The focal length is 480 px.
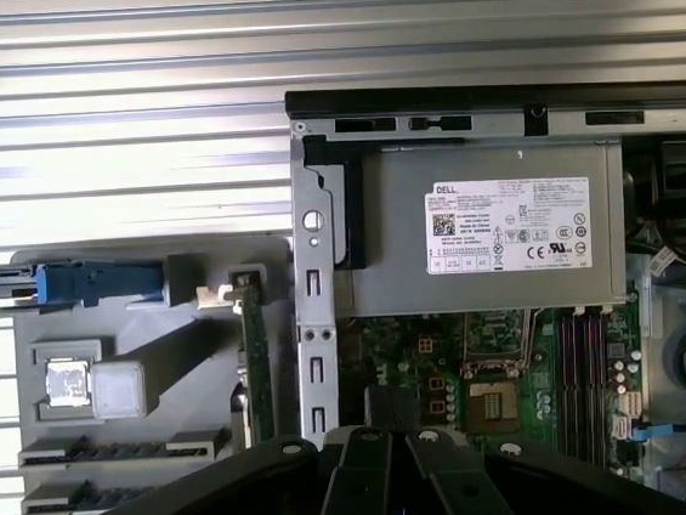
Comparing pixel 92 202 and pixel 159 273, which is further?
pixel 92 202

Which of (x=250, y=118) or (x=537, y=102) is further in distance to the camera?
(x=250, y=118)

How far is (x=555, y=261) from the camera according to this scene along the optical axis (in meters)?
0.222

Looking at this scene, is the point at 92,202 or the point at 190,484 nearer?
the point at 190,484

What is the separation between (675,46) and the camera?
0.369 meters

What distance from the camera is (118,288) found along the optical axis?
284 mm

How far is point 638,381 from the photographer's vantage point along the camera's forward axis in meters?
0.365

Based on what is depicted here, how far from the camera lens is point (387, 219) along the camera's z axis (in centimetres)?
22.2

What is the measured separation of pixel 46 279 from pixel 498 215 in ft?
0.682

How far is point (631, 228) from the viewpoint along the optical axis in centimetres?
35.5

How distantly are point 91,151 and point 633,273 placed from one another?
440 mm

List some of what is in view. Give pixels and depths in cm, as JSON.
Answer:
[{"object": "grey holder", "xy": [185, 357], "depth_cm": 32.0}, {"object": "table", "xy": [124, 77], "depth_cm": 38.0}, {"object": "power supply", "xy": [403, 222], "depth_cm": 22.2}, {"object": "ram", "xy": [256, 368], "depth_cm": 31.8}]

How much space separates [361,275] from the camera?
0.223 meters

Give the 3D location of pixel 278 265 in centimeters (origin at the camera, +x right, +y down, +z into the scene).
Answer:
(-5.0, 0.6, 37.9)

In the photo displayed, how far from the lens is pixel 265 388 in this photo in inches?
13.54

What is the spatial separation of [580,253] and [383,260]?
9.3 centimetres

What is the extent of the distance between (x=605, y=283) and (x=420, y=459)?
16.2cm

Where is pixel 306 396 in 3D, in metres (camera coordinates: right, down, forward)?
(-0.016, 0.060, 0.209)
